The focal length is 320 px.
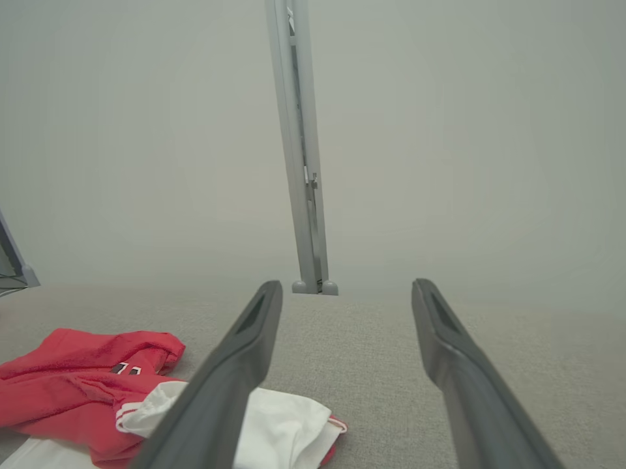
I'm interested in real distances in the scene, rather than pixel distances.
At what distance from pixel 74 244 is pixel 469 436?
115.6 centimetres

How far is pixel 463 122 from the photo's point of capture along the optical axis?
57.7cm

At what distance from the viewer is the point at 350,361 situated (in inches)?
12.83

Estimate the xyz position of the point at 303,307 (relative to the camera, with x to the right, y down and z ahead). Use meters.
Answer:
(-0.013, 0.102, 0.448)

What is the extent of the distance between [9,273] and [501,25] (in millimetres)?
1918

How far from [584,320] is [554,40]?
446mm

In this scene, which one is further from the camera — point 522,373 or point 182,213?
point 182,213

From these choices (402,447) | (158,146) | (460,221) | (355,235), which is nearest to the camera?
(402,447)

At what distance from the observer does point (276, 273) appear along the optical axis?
804mm

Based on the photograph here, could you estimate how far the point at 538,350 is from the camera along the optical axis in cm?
32.0

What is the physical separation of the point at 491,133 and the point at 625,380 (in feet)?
1.457

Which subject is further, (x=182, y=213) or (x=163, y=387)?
(x=182, y=213)

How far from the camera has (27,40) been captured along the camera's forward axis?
0.792 meters

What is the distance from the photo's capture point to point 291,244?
768 mm

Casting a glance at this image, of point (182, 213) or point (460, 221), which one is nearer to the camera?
point (460, 221)

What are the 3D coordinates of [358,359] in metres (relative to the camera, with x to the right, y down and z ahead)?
(0.048, 0.132, 0.329)

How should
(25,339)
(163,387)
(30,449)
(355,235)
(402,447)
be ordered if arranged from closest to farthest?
(163,387), (402,447), (30,449), (25,339), (355,235)

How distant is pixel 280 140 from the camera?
27.45 inches

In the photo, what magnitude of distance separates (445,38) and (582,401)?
570mm

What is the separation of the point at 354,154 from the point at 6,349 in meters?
0.612

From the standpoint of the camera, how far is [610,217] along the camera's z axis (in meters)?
0.536

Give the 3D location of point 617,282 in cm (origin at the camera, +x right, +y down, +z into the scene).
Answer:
(59.5, 9.1, 56.0)

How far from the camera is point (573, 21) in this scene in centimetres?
48.1
